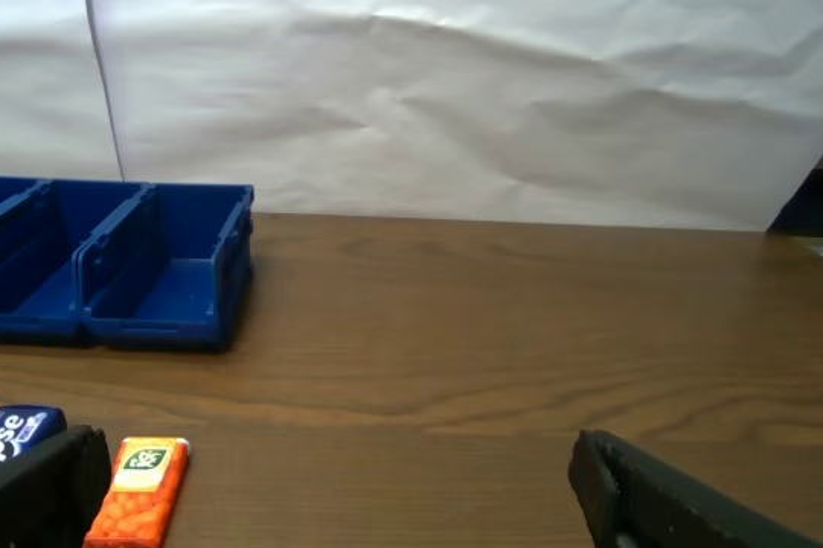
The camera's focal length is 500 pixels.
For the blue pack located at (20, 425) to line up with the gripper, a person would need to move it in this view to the right.
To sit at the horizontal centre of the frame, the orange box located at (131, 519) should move right.
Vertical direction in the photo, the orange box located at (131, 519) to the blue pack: up.
